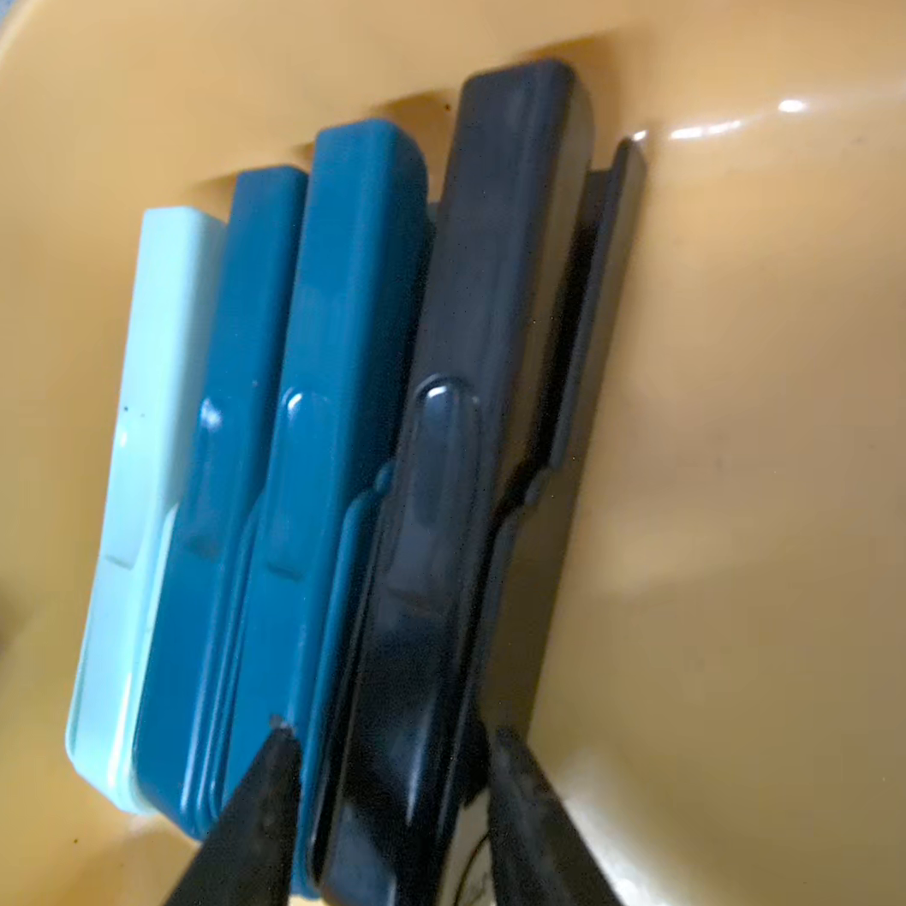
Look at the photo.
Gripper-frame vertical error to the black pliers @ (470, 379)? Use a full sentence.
The gripper's vertical error to the black pliers @ (470, 379), expressed in its own frame, is 2.1 inches up.

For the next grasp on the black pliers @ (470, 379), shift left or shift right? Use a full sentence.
To grasp the black pliers @ (470, 379), the jaws have to slide right.

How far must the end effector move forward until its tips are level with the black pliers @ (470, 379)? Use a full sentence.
The approach depth from the fingertips to the black pliers @ (470, 379) is about 1.0 inches.

